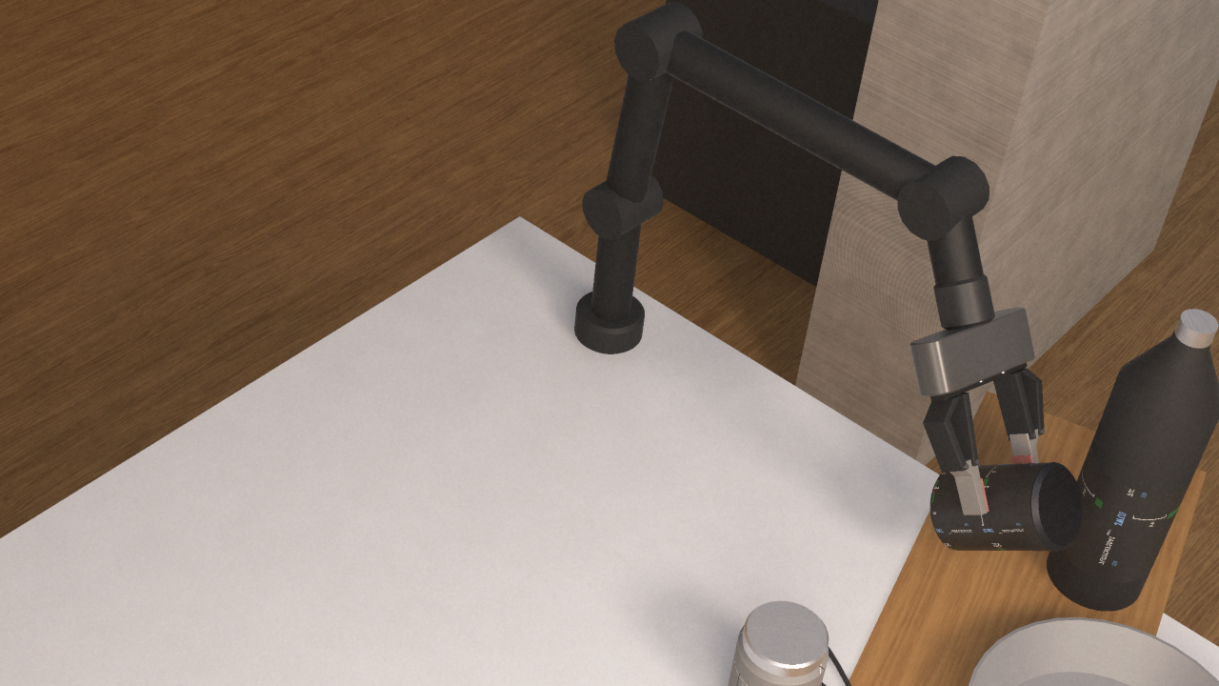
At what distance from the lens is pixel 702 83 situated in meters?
1.507

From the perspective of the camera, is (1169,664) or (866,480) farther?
(866,480)

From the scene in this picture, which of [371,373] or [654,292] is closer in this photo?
[371,373]

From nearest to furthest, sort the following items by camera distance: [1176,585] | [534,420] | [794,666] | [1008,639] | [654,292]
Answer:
[794,666] → [1008,639] → [534,420] → [1176,585] → [654,292]

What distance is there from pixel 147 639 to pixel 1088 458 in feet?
2.686

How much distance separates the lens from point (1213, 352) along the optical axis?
3.251 metres

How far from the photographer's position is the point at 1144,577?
5.068ft

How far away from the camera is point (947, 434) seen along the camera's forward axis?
142.3cm

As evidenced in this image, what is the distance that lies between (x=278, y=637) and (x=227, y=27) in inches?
101.23

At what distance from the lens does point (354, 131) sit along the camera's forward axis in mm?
3539

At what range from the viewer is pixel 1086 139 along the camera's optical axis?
274.2cm

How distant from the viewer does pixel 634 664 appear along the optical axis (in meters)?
1.473

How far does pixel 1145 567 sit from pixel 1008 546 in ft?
0.508

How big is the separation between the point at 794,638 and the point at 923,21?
4.325 ft

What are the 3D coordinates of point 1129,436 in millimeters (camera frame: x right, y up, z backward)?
(431, -78, -1432)

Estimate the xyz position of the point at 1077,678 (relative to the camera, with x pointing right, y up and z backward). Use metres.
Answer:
(0.405, -0.291, -1.494)

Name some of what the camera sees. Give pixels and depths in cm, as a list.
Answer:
- can (1014, 509): 143.5 cm
- jar (780, 647): 137.0 cm

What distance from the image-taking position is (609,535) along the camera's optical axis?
5.179ft
